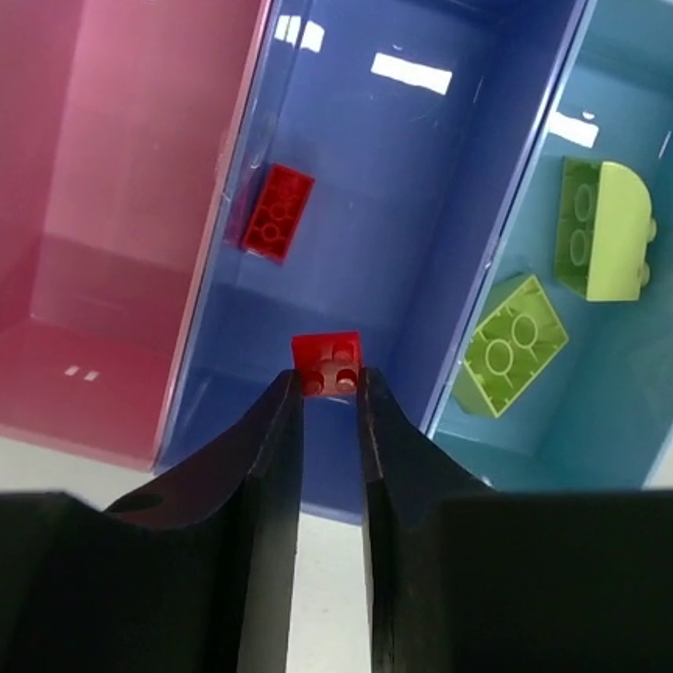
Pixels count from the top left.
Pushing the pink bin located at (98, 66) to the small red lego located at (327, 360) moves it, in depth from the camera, closer
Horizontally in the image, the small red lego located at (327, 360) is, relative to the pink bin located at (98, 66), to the right.
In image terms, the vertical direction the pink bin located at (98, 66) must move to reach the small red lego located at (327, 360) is down.
